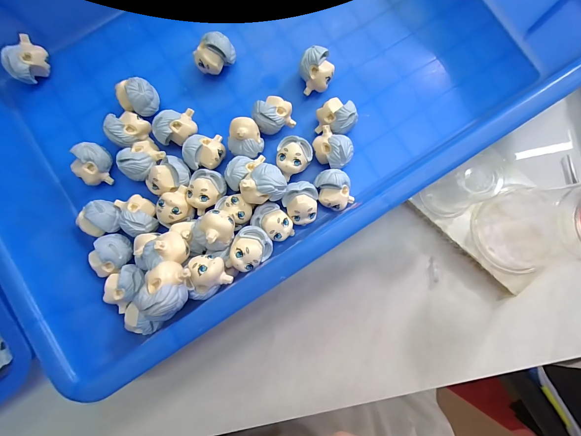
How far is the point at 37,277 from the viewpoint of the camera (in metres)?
0.151

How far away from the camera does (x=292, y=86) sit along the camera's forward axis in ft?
0.682

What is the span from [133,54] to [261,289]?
8.01 inches

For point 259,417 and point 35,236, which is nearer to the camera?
point 35,236

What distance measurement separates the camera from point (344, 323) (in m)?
0.198

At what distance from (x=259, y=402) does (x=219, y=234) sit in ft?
0.404

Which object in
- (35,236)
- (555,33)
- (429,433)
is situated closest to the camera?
(35,236)

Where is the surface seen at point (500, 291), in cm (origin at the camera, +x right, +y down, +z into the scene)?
(14.7, 5.1, 19.6)

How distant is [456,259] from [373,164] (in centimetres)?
9.1

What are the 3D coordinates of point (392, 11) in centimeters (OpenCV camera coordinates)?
(7.8, -15.8, 21.5)

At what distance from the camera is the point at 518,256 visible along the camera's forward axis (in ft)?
0.627

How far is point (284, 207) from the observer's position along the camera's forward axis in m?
0.187

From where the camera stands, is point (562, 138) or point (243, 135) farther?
point (562, 138)

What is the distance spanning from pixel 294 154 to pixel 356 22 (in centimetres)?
12.4

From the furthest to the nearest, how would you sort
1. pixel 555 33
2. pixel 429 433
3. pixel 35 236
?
pixel 429 433 → pixel 555 33 → pixel 35 236

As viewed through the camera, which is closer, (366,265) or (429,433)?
(366,265)

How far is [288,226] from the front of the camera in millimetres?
180

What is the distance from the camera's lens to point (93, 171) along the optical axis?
18.8 cm

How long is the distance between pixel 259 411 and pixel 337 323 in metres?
0.079

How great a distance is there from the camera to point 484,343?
0.194 meters

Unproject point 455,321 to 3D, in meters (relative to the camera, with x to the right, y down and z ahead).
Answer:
(0.115, 0.072, 0.195)

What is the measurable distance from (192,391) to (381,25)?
300mm

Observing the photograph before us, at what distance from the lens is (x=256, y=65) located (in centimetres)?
21.0
